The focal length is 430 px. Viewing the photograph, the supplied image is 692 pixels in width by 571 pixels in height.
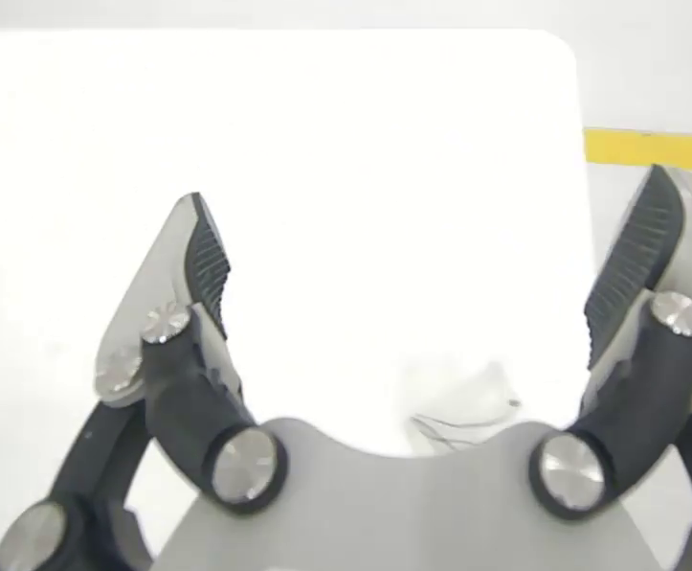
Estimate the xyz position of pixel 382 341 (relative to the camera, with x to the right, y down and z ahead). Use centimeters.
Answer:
(3.7, 4.6, 42.5)

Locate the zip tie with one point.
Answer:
[461, 417]

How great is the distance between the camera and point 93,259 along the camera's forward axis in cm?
50.7

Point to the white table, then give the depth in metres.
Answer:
(51, 171), 0.536 metres

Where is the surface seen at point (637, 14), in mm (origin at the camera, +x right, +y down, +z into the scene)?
(865, -784, 990)

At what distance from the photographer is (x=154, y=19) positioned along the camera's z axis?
1389 mm

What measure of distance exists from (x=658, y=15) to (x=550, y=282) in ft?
3.966

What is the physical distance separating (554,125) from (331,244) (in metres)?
0.268

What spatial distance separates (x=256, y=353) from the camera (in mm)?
452

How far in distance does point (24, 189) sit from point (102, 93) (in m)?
0.138

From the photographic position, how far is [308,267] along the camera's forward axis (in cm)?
45.0

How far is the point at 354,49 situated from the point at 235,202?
228mm

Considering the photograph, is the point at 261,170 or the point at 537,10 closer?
the point at 261,170

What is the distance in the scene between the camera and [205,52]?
516mm

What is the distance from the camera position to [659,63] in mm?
967

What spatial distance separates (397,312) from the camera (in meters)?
0.424

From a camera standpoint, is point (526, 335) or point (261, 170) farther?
point (261, 170)

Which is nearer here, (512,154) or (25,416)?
(512,154)

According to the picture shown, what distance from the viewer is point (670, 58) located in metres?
0.959
